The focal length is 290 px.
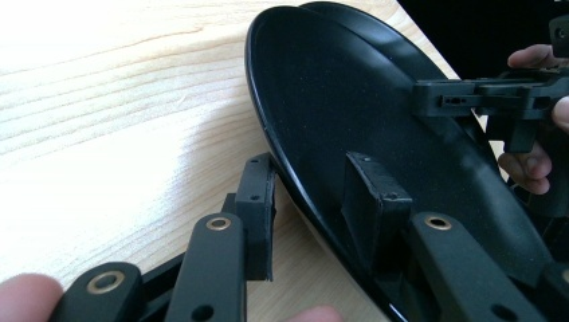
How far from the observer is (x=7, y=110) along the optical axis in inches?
4.89

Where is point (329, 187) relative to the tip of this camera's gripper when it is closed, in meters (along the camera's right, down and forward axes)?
(0.013, 0.006, 0.033)

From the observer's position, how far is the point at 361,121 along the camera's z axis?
0.670ft

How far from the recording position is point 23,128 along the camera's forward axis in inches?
4.89

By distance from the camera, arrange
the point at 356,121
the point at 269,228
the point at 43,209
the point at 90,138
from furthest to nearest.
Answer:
1. the point at 356,121
2. the point at 90,138
3. the point at 43,209
4. the point at 269,228

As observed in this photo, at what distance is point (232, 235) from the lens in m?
0.07

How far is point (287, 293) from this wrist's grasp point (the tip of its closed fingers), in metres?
0.07

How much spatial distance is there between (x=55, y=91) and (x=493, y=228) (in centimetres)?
26.8

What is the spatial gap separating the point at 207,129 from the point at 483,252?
0.14 m

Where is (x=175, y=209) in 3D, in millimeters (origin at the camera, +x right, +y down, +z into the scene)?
(-53, 23, 140)

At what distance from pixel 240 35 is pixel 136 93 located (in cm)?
9.7

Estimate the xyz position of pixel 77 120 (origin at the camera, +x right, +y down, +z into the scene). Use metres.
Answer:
(-0.098, -0.019, 0.136)

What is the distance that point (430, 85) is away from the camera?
0.21m

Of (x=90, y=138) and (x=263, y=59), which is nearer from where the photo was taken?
(x=90, y=138)

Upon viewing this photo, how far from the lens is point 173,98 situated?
0.17 meters

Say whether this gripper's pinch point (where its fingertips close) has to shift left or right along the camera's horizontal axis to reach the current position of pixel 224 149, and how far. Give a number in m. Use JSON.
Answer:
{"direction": "left", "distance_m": 0.044}

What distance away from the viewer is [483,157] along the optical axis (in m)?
0.23

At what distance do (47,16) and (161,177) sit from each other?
0.345ft

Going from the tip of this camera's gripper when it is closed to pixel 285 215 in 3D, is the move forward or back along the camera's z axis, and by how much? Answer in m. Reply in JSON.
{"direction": "forward", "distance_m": 0.055}

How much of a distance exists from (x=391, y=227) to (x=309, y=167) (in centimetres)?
7.6

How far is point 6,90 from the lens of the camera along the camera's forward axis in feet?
0.42

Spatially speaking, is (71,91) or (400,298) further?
(71,91)

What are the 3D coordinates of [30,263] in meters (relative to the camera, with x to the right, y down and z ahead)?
(-0.094, 0.038, 0.106)

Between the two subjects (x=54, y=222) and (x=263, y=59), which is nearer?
(x=54, y=222)

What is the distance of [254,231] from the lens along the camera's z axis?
0.254 ft

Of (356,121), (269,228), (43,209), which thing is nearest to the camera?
(269,228)

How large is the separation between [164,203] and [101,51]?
0.09 m
